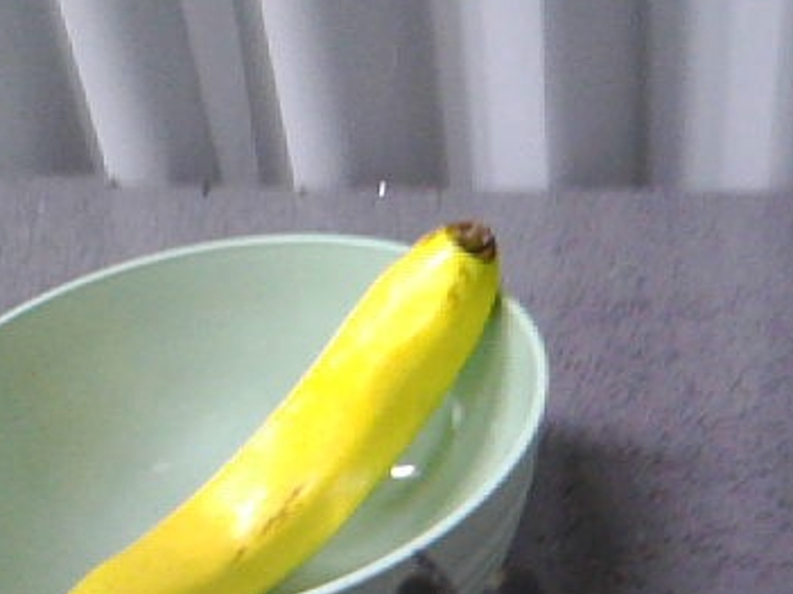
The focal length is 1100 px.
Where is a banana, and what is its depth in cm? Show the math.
Position in the image: (279, 498)
Edges: (260, 428), (346, 518)
Apparent size = √((346 − 260)² + (518 − 428)²) = 124 px
Physical size ≈ 4.1 cm
Distance from the camera = focal length × physical size / apparent size = 1100 × 4.1 / 124 = 36.4 cm
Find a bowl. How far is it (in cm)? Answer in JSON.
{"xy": [89, 407], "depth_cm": 39.2}
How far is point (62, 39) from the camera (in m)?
0.702
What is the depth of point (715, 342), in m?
0.499
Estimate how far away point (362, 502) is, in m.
0.360
